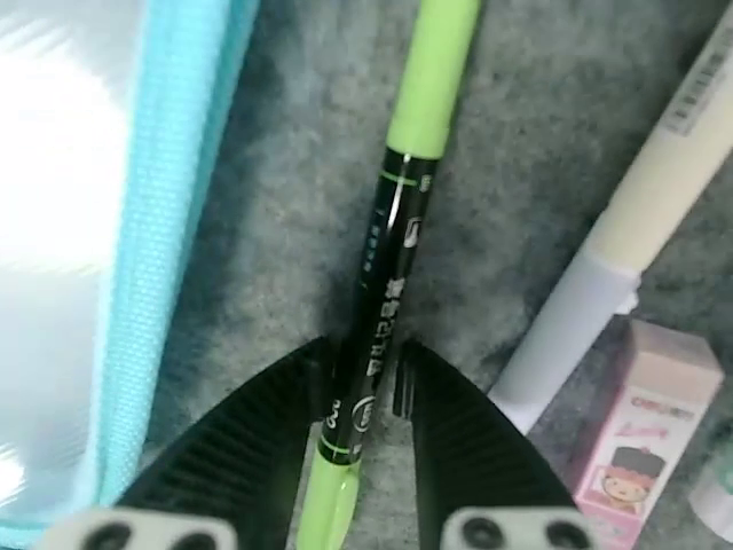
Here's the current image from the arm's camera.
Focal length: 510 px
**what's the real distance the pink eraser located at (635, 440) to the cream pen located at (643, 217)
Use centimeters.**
That's roughly 4.8 centimeters.

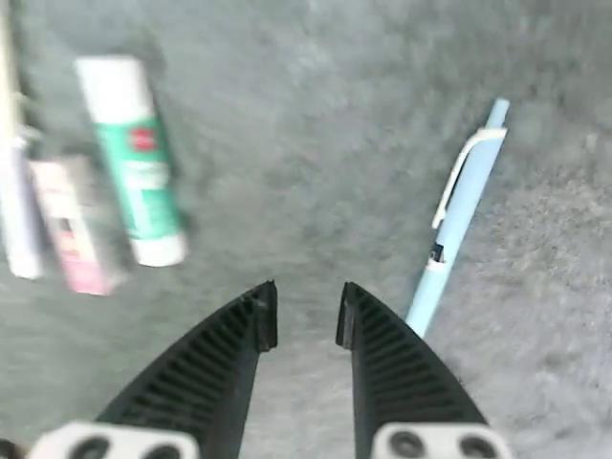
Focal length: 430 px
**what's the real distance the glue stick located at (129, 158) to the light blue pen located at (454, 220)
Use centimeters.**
That's roughly 13.9 centimeters.

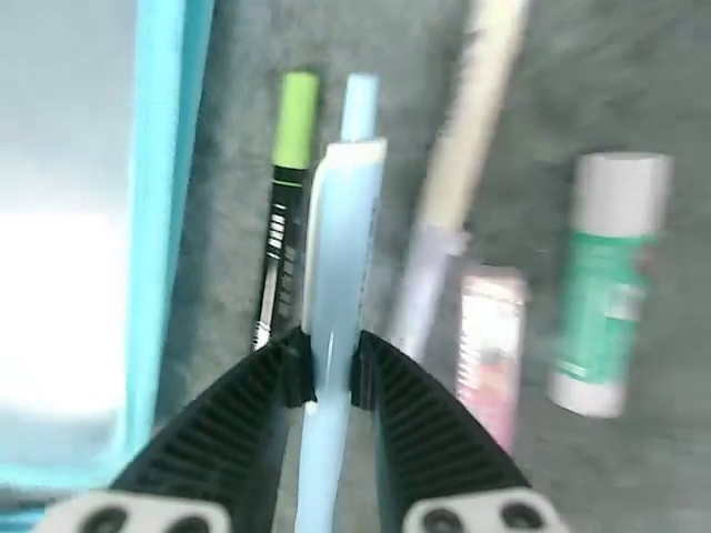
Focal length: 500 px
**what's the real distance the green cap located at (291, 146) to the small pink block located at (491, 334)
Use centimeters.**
That's roughly 8.2 centimeters.

